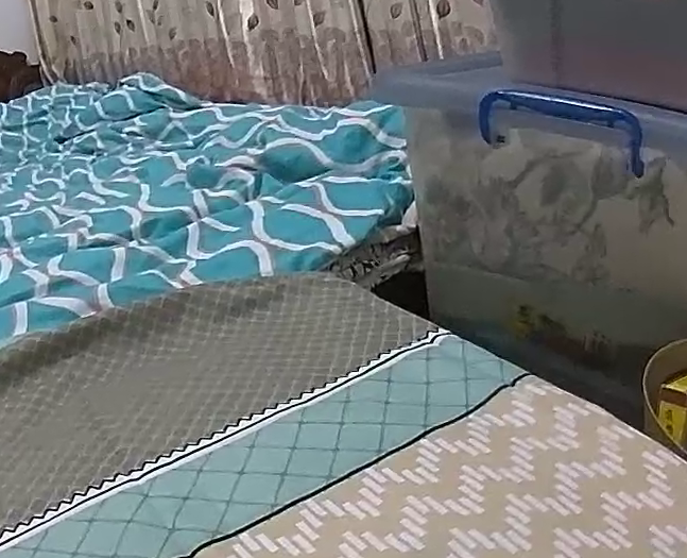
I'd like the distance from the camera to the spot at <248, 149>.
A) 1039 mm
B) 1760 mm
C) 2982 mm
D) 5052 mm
A) 1039 mm
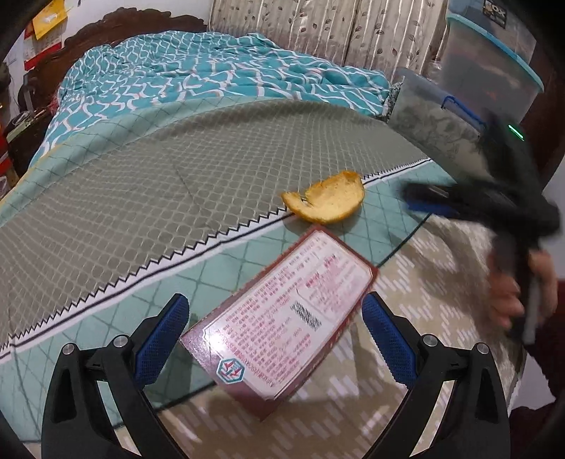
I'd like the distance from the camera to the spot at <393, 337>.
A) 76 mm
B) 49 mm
A) 76 mm
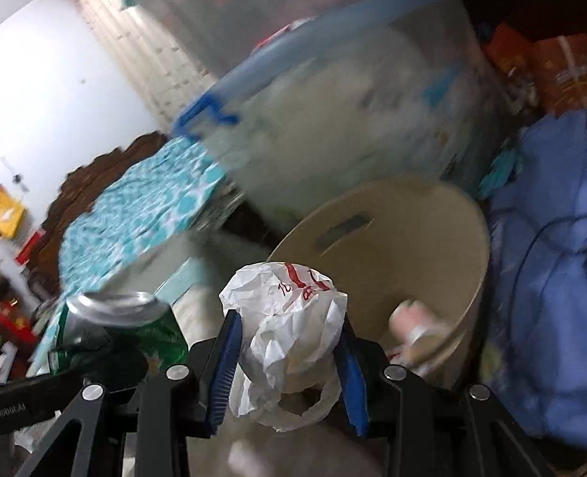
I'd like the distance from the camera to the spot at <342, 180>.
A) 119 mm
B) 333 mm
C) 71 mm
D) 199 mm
B) 333 mm
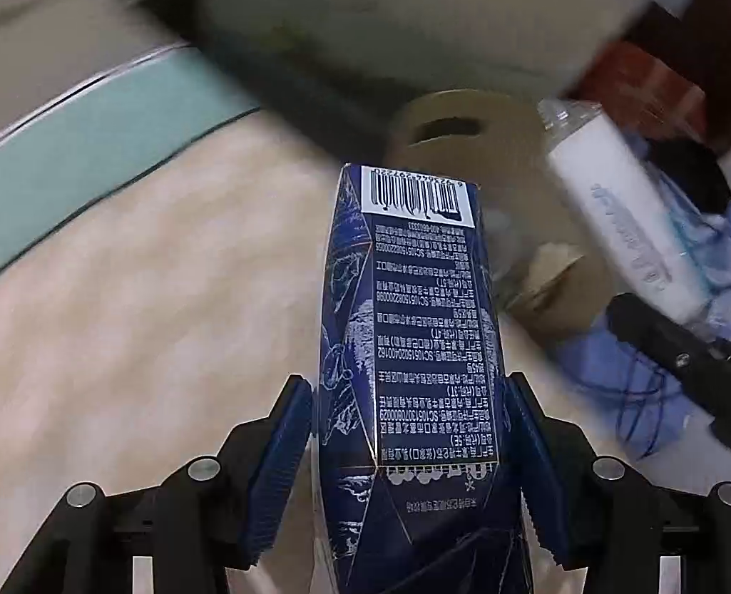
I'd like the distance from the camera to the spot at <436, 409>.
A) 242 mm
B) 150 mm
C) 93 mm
C) 93 mm
